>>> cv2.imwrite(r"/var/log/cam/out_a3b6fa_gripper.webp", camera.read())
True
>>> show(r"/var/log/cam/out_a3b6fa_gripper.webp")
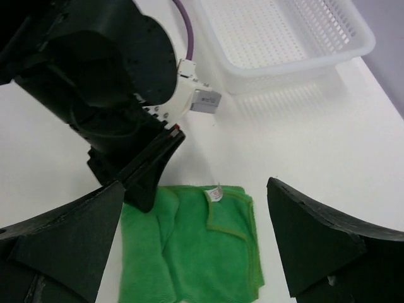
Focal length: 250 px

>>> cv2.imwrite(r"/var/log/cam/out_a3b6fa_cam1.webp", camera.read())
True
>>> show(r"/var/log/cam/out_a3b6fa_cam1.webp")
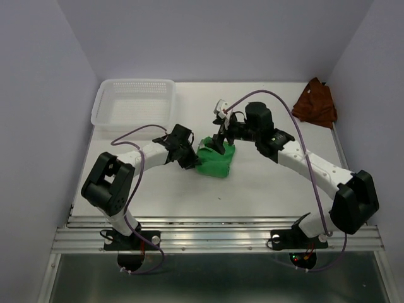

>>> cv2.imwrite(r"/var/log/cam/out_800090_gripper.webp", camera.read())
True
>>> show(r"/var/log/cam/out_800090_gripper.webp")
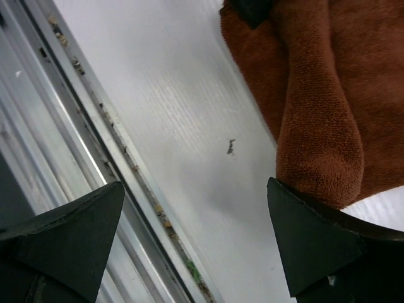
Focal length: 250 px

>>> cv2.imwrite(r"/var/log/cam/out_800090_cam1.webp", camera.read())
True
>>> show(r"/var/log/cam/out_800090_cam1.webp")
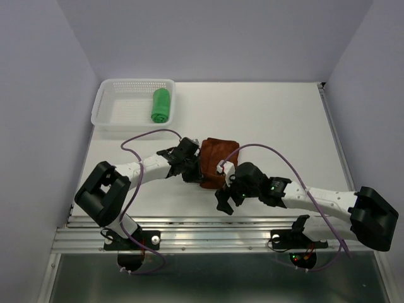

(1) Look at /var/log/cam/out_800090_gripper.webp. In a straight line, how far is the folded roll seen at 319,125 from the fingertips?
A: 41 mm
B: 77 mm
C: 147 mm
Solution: B
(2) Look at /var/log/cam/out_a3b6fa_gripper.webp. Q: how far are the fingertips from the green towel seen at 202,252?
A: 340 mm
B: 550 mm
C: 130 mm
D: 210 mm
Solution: D
